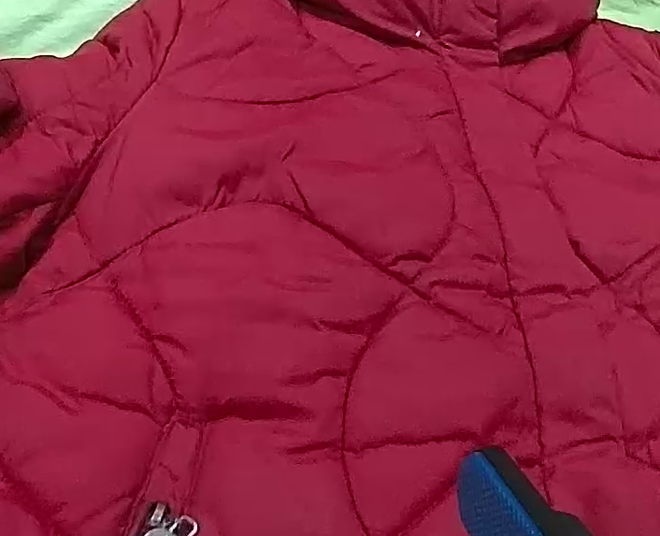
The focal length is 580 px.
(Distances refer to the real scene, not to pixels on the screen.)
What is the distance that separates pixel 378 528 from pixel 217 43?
0.248 metres

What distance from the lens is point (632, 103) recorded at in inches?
13.74

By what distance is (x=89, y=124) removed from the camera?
0.803ft

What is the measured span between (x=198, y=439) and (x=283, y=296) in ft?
0.205

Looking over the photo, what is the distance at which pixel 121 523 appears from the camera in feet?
0.553

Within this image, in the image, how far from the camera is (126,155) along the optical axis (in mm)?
241

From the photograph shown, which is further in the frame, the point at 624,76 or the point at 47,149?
the point at 624,76

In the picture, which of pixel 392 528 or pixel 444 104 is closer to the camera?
pixel 392 528

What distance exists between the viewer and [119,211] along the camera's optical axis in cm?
23.0

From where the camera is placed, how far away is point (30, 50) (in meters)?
0.333

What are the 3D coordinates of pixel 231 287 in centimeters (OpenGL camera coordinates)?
(-3.7, -0.7, -21.8)

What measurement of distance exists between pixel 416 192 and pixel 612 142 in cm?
16.2

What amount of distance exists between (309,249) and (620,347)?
6.07 inches

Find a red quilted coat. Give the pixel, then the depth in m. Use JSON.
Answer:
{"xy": [352, 302], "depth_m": 0.227}

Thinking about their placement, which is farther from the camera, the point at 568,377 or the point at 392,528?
the point at 568,377

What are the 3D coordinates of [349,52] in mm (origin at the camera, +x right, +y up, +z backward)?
(15, 127, -329)

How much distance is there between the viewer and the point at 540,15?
0.365 meters

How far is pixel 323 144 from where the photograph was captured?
0.878ft
